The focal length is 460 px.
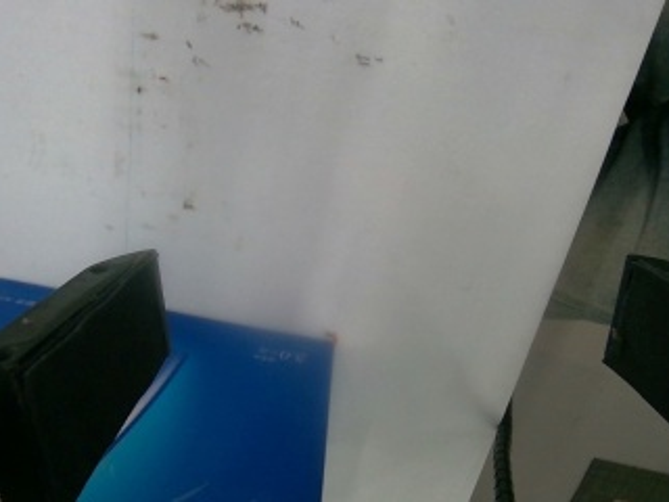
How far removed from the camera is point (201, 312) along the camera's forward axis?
0.328 m

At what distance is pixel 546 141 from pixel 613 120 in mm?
41

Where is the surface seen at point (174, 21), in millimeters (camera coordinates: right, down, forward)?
(-94, -134, 266)

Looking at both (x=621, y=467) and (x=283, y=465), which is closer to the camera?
(x=283, y=465)

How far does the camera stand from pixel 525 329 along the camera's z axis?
32.5 cm

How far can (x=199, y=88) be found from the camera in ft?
0.911

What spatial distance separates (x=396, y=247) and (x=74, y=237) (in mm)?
220

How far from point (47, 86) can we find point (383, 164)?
214mm

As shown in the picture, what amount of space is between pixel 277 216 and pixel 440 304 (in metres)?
0.129

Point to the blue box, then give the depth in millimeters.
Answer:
(243, 417), 244 millimeters

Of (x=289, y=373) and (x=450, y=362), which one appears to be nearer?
(x=289, y=373)

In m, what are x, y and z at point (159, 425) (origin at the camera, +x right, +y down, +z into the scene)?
(-0.087, 0.087, 0.227)

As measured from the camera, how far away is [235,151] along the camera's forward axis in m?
0.290

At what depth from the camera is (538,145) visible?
0.925 ft

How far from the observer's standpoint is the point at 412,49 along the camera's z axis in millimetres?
266

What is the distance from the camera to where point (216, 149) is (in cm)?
28.9

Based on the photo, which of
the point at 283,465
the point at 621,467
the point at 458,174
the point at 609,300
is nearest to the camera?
the point at 283,465

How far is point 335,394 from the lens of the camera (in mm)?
348

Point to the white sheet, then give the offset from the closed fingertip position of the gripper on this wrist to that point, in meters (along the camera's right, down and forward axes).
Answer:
(337, 157), offset (-0.009, -0.067, 0.175)
